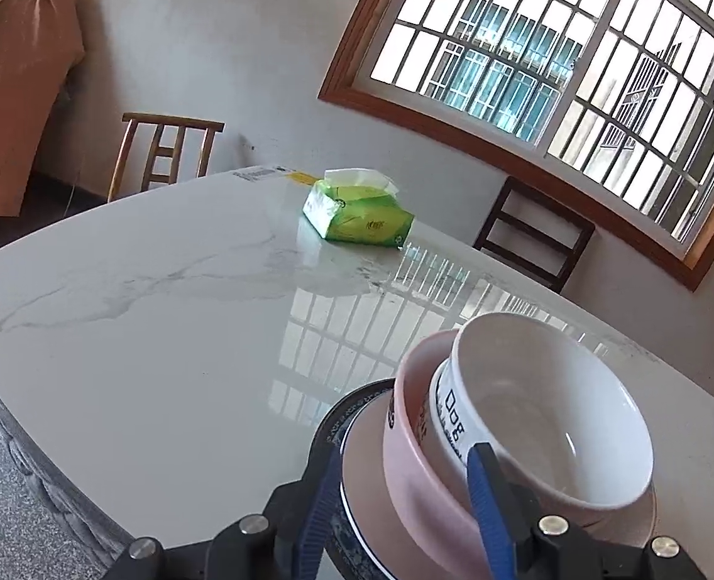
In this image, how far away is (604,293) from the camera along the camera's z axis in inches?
46.12

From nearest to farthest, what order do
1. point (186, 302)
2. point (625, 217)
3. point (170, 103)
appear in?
point (186, 302) → point (625, 217) → point (170, 103)

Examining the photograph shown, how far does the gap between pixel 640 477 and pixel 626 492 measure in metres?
0.010

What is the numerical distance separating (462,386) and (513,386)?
67 millimetres

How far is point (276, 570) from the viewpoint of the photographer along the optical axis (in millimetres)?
61

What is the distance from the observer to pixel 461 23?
1175 millimetres

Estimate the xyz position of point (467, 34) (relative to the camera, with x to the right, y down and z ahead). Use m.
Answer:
(0.374, -0.987, 1.188)

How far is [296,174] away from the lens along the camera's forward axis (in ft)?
2.559

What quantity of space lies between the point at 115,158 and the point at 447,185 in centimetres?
154.4

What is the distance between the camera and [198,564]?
2.44 inches

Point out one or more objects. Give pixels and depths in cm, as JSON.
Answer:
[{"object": "flowered plate", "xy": [366, 518], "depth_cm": 15.4}, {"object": "pink bowl", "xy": [416, 404], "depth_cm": 15.6}, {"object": "white bowl", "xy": [560, 417], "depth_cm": 18.0}, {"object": "dark blue-rimmed plate", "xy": [356, 568], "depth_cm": 13.7}, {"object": "green tissue pack", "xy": [356, 216], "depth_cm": 51.8}, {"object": "table", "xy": [158, 354], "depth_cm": 25.8}]

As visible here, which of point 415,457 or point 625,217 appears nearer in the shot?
point 415,457

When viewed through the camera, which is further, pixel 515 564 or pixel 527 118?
pixel 527 118

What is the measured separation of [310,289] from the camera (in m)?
0.402

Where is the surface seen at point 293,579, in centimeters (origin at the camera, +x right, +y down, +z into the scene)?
(-1.4, 5.5, 5.9)

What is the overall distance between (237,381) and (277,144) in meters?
1.245

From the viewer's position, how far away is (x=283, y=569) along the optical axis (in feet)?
0.200

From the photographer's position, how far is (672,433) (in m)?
0.394
